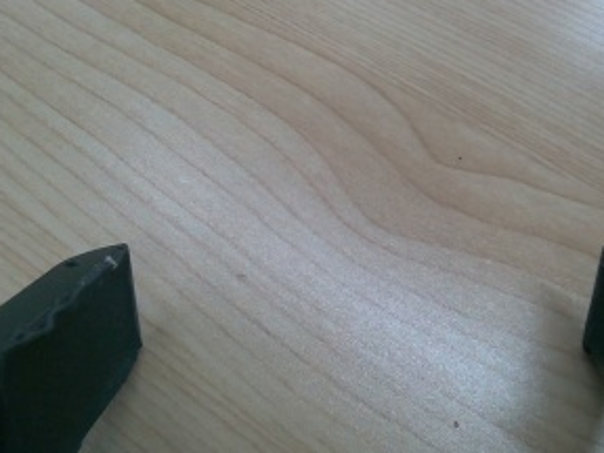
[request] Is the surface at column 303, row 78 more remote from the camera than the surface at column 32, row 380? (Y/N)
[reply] Y
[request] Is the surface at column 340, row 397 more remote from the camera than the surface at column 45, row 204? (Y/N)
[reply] N
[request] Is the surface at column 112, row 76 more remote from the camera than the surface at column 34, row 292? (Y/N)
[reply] Y
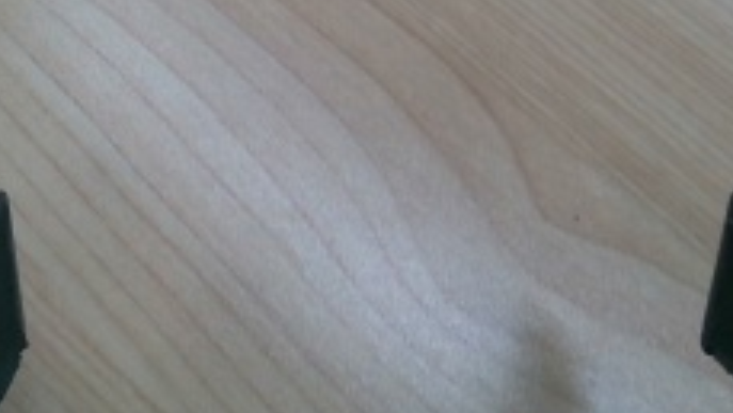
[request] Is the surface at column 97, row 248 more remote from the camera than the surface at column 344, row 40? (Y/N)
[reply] N
